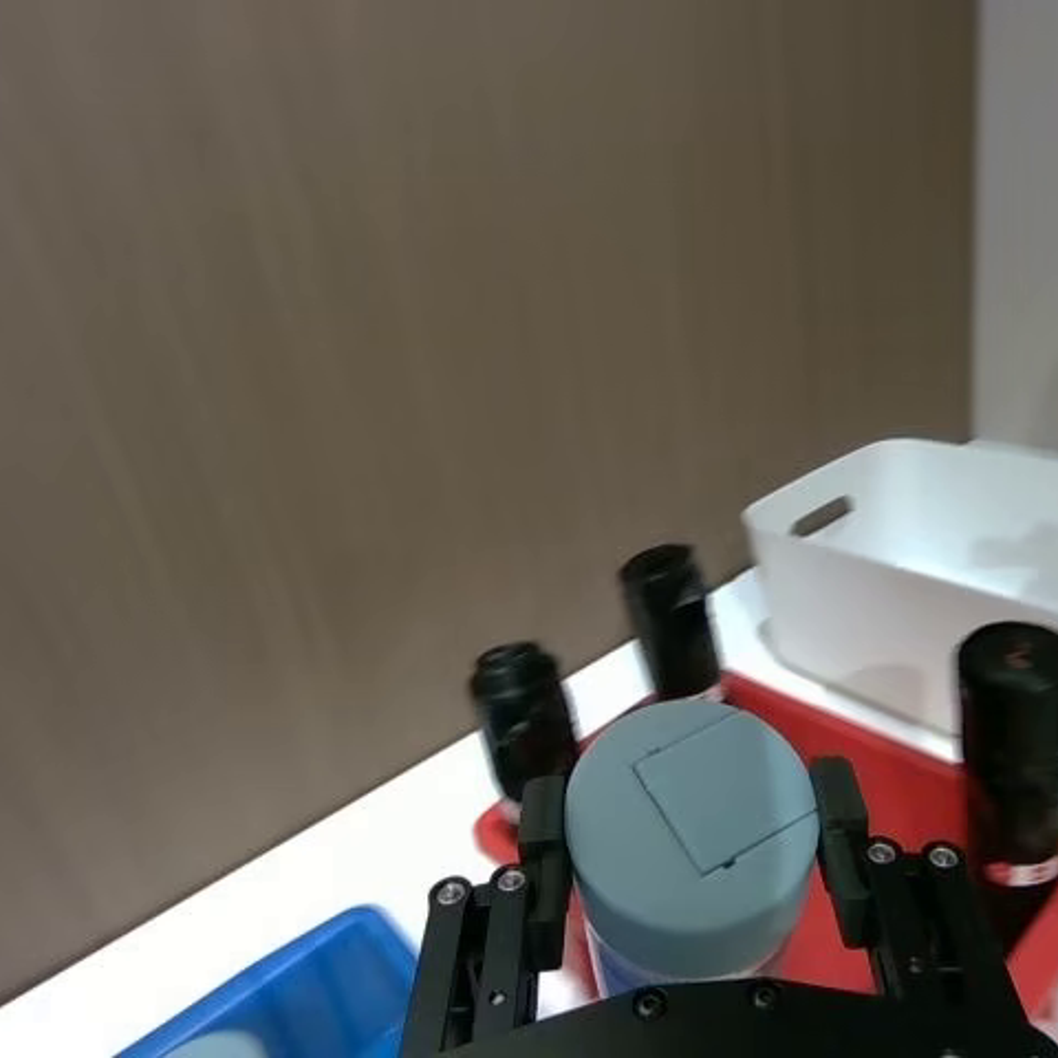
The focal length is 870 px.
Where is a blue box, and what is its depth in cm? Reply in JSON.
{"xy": [329, 997], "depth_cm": 36.2}
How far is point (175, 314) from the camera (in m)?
0.423
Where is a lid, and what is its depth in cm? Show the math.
Position in the image: (691, 810)
Opposite edges: (567, 838), (816, 838)
Size in pixels = 816 - 567 = 249 px
Real size ≈ 4.7 cm
Depth = focal length · real size / size in pixels = 870 · 4.7 / 249 = 16.4 cm
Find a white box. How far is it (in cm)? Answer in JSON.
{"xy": [907, 545], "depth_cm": 71.2}
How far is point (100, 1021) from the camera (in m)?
0.417
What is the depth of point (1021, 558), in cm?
65.5
